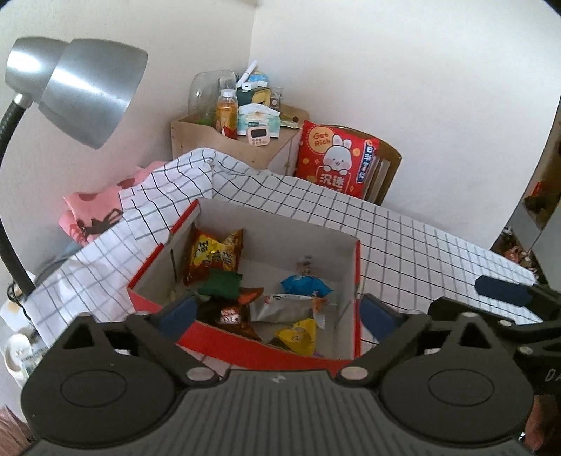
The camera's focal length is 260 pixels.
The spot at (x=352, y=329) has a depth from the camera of 11.4 in.
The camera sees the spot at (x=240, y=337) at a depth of 9.9 in.
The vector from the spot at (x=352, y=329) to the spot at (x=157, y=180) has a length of 21.2 in.
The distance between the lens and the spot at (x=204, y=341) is 11.5 in.
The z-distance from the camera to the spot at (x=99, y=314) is 12.6 in.
